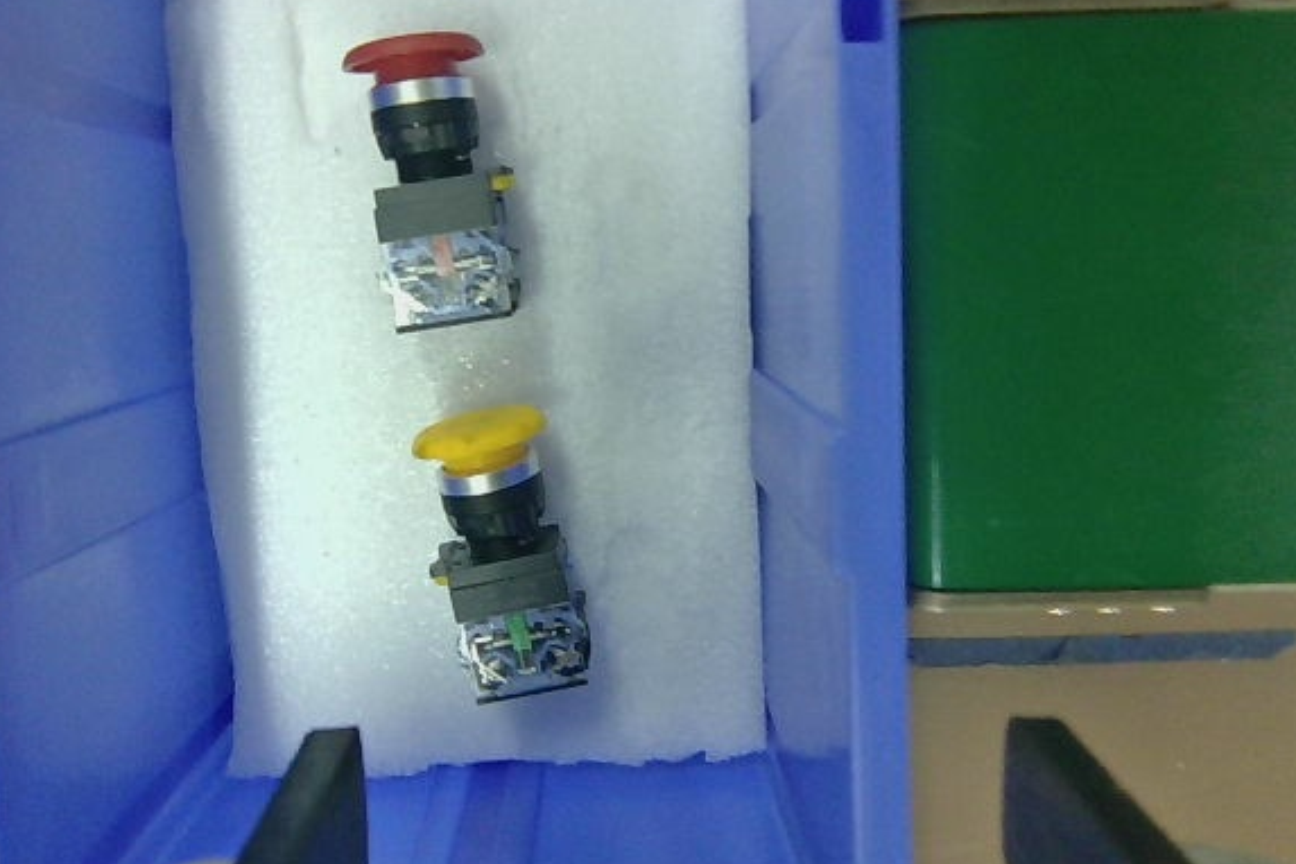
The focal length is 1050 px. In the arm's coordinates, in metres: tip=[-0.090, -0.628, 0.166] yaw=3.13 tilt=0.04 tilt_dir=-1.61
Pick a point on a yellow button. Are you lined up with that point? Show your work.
Yellow button: at (480, 442)
Going straight down, the gripper lands at: (639, 525)
Error right in the image ≈ -0.044 m
Error up in the image ≈ 0.029 m
Image right, in the arm's axes = (cos(yaw), sin(yaw)) = (cos(3.13), sin(3.13)) = (-1.000, 0.012)
Image up, in the arm's axes = (-sin(yaw), cos(yaw)) = (-0.012, -1.000)
Move = error right × image right + error up × image up = -0.044 × (-1.000, 0.012) + 0.029 × (-0.012, -1.000) = (0.044, -0.030) m
Goal = tip + move = (-0.090, -0.628) + (0.044, -0.030) = (-0.046, -0.658) m
Length of the move = √(0.044² + (-0.030)²) = 0.053 m
Lined up (within 0.02 m)? 0.053 ≥ 0.02, so no
